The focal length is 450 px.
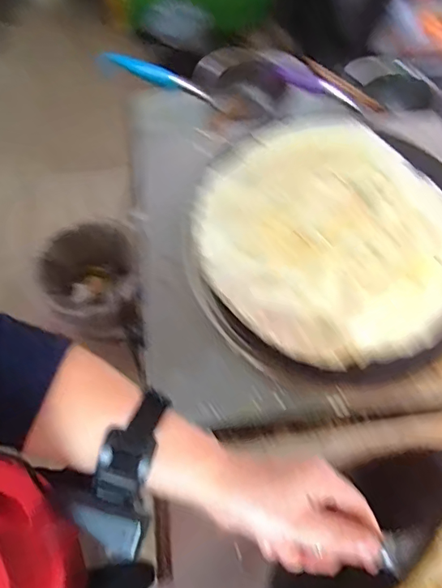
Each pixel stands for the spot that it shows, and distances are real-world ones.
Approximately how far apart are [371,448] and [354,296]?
17.4cm

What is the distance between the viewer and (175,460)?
0.318 metres

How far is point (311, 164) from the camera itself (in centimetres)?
59.0

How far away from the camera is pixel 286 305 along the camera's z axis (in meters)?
0.548

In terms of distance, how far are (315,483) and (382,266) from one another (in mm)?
317

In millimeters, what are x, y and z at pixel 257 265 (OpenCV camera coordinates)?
(45, -36, 561)

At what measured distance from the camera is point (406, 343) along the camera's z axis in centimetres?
53.6

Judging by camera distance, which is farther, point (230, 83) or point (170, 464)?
point (230, 83)

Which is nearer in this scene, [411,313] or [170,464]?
[170,464]

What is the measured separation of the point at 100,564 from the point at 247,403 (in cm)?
87.6

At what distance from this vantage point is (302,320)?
0.544 meters

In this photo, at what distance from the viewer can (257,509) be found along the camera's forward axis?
31.7 centimetres

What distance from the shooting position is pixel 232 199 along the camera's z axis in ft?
1.890

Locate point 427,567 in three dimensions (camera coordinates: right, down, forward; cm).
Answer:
(13.7, 18.1, 30.8)

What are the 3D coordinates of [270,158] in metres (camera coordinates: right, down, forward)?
(0.065, -0.177, 0.589)

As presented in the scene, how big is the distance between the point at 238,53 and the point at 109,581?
47.78 inches

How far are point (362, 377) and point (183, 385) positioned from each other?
219 millimetres

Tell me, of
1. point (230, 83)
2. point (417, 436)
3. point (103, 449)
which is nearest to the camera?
point (103, 449)

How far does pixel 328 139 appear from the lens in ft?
1.984

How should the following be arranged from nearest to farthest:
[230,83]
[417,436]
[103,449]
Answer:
[103,449], [417,436], [230,83]

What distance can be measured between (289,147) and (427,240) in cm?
21.5

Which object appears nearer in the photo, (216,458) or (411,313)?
(216,458)

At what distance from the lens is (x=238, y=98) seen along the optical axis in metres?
0.858
